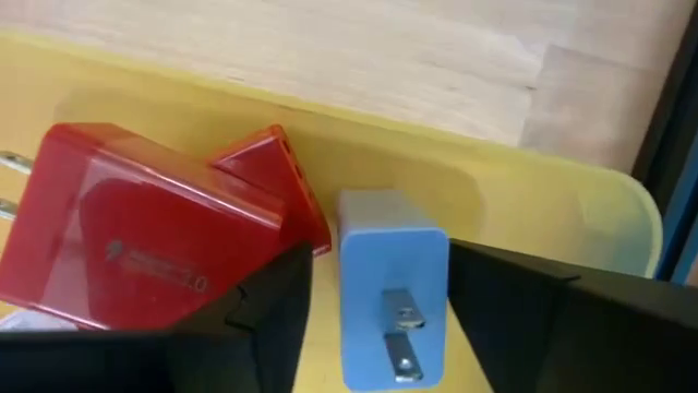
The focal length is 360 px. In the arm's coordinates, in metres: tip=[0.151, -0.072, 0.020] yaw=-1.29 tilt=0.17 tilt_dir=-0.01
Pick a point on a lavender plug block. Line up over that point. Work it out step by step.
Lavender plug block: at (394, 272)
Where the gripper would land: (380, 256)
Gap right in the picture ≈ 0.000 m
Gap up in the picture ≈ 0.004 m
Picture right, in the arm's axes = (cos(yaw), sin(yaw)) = (cos(-1.29), sin(-1.29)) = (0.277, -0.961)
Picture up, in the arm's axes = (-sin(yaw), cos(yaw)) = (0.961, 0.277)
Move = gap right · picture right + gap up · picture up = 0.000 · (0.277, -0.961) + 0.004 · (0.961, 0.277) = (0.004, 0.001) m
Goal = tip + move = (0.151, -0.072) + (0.004, 0.001) = (0.155, -0.071) m
Length of the move = √(0.004² + 0.001²) = 0.004 m
Lined up before moving (within 0.02 m)? 0.004 < 0.02, so yes
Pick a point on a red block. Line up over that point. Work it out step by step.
Red block: at (143, 240)
Where the gripper would land: (380, 256)
Gap right in the picture ≈ -0.060 m
Gap up in the picture ≈ 0.012 m
Picture right, in the arm's axes = (cos(yaw), sin(yaw)) = (cos(-1.29), sin(-1.29)) = (0.277, -0.961)
Picture up, in the arm's axes = (-sin(yaw), cos(yaw)) = (0.961, 0.277)
Move = gap right · picture right + gap up · picture up = -0.060 · (0.277, -0.961) + 0.012 · (0.961, 0.277) = (-0.005, 0.061) m
Goal = tip + move = (0.151, -0.072) + (-0.005, 0.061) = (0.146, -0.011) m
Length of the move = √((-0.005)² + 0.061²) = 0.061 m
Lined up before moving (within 0.02 m)? 0.061 ≥ 0.02, so no
